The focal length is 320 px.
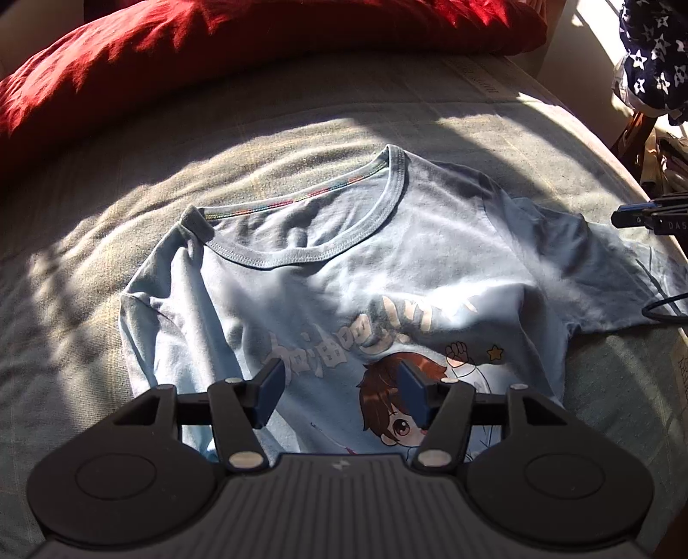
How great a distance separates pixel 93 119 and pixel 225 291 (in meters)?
0.378

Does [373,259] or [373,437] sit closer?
[373,437]

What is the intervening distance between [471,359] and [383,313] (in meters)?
0.068

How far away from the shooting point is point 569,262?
254mm

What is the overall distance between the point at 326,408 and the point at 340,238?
0.129 metres

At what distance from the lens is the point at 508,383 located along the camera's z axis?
0.608 feet

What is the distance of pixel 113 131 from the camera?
340 millimetres

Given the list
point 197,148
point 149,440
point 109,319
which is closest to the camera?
point 149,440

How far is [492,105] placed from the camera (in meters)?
0.385

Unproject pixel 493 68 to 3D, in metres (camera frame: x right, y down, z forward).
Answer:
(0.303, -0.436, 0.463)

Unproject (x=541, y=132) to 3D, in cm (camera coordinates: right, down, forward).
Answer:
(30.1, -23.5, 36.5)

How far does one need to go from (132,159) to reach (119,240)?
13.2 centimetres

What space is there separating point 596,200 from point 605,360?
22.7 centimetres

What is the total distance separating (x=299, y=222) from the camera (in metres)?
0.259

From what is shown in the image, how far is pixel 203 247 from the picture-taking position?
0.251 m

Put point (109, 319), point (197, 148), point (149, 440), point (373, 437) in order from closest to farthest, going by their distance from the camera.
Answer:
point (149, 440), point (373, 437), point (109, 319), point (197, 148)

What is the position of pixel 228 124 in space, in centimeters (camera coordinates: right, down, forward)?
(-13.3, -19.7, 33.0)

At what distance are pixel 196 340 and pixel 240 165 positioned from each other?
0.601ft

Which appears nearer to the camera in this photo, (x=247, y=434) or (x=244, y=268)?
(x=247, y=434)

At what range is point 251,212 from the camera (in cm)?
26.6

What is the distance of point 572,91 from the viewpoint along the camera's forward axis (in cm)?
103.9

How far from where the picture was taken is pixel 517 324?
0.601ft

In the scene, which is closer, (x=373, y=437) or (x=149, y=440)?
(x=149, y=440)
